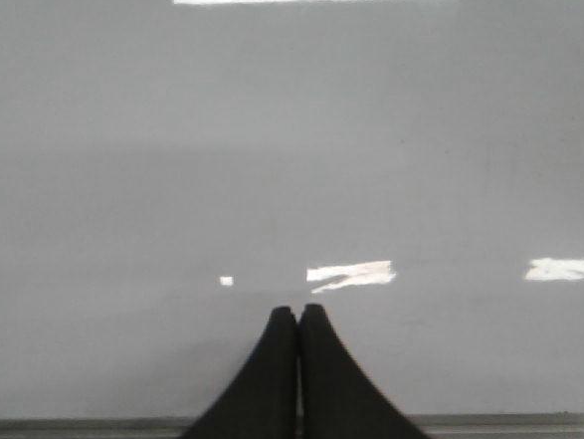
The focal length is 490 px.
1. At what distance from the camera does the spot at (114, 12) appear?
Around 6 inches.
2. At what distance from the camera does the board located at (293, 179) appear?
Around 6 inches.
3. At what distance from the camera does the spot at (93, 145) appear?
Around 6 inches.
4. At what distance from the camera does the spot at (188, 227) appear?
Around 6 inches.
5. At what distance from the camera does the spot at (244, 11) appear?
Around 6 inches.
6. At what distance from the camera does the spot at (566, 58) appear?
Around 6 inches.
